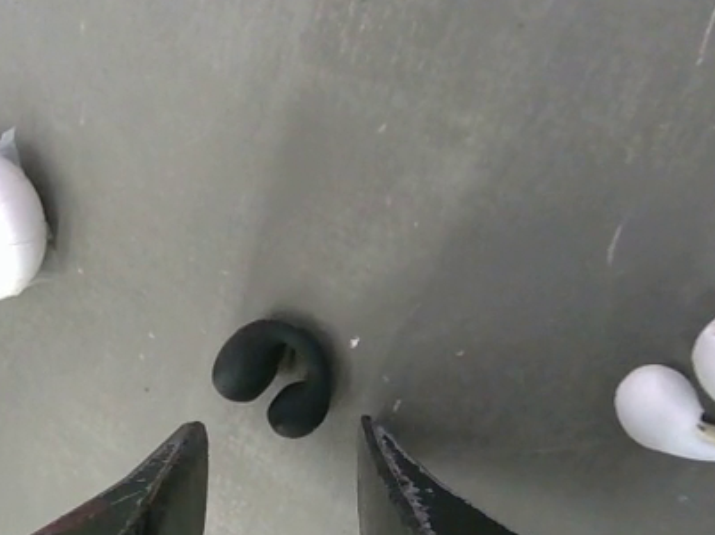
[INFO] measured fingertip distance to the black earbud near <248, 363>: 1.8 centimetres
